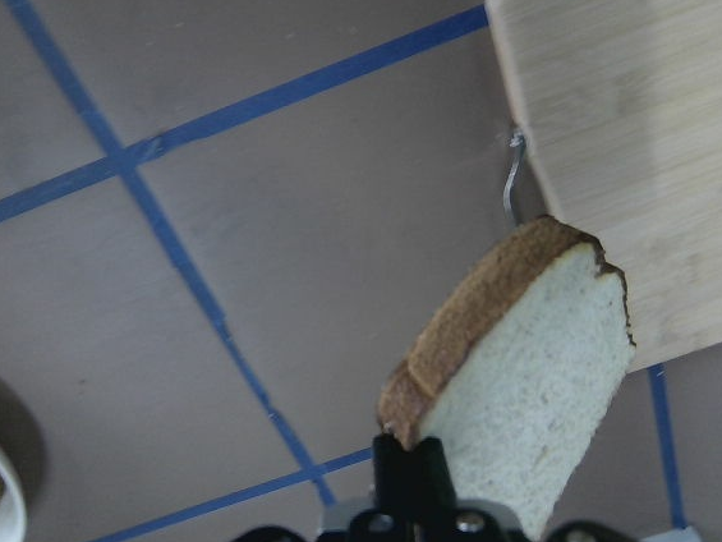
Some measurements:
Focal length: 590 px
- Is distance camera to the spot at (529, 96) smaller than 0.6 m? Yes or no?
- Yes
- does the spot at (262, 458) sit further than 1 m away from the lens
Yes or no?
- No
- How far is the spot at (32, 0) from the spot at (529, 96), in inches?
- Best guess: 8.8 in.
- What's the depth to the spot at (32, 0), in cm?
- Approximately 25.0 cm.
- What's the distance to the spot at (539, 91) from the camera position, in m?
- About 0.273 m from the camera.
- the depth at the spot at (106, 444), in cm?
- It's roughly 38.0 cm from the lens.
